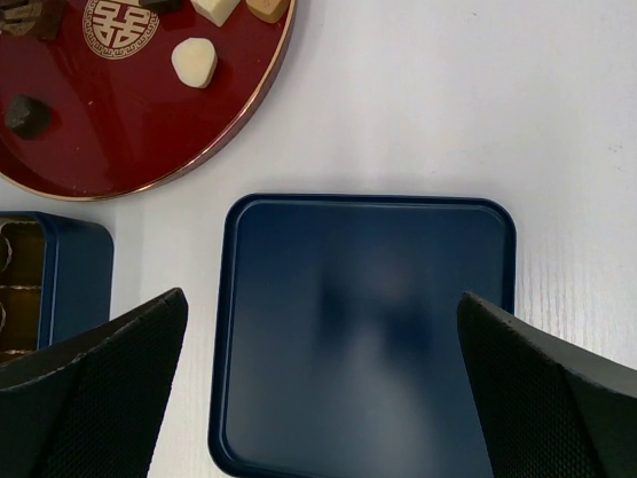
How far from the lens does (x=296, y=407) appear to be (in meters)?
0.289

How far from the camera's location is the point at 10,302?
0.983 ft

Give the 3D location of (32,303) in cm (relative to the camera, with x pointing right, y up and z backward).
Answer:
(-19.0, -4.3, -29.9)

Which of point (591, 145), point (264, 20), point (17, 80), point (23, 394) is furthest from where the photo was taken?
point (17, 80)

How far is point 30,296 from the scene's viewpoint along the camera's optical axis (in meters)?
0.299

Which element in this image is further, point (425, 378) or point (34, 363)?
point (425, 378)

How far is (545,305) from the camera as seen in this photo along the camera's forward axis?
0.261 metres

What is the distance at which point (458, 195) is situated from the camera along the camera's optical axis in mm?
281

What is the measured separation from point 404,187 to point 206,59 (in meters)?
0.161

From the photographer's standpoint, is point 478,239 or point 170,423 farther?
point 170,423

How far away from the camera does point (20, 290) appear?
0.300m

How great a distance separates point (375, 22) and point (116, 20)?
0.203 meters

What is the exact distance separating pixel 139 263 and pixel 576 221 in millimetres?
294

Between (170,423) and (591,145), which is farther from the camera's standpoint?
(170,423)

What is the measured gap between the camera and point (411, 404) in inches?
10.73

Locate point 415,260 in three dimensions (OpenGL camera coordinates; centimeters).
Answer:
(6.1, -1.4, -28.2)

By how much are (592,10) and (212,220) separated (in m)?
0.280

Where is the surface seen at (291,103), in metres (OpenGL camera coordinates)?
(-0.019, 0.094, -0.314)

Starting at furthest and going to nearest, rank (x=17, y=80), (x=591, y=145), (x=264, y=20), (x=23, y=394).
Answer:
1. (x=17, y=80)
2. (x=264, y=20)
3. (x=591, y=145)
4. (x=23, y=394)

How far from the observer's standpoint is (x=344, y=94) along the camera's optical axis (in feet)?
1.003

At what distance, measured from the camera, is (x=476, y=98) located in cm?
28.5

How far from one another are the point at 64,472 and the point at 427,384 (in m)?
0.226

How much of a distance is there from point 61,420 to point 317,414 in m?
0.224
